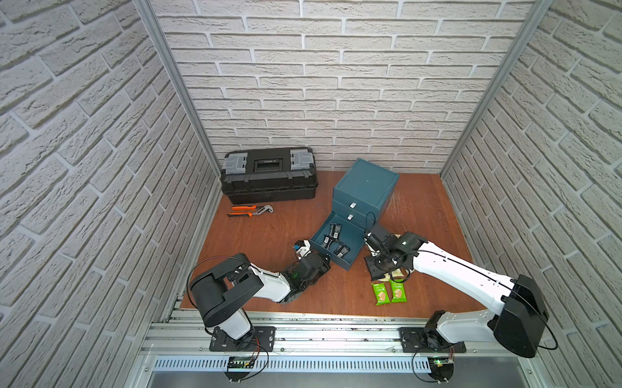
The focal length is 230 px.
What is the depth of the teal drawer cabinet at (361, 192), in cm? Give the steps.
Real size: about 24.5 cm
Endpoints: (348, 219), (374, 165)
Apparent size = sqrt((374 - 348)^2 + (219 - 165)^2) = 60 px
Distance = focal length * real size / apparent size = 230 * 24.5 / 60 = 93.9 cm
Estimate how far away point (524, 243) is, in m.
0.772
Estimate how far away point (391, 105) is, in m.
0.984
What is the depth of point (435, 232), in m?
1.015
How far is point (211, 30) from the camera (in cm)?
77.3
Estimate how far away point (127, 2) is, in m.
0.667
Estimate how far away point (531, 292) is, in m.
0.425
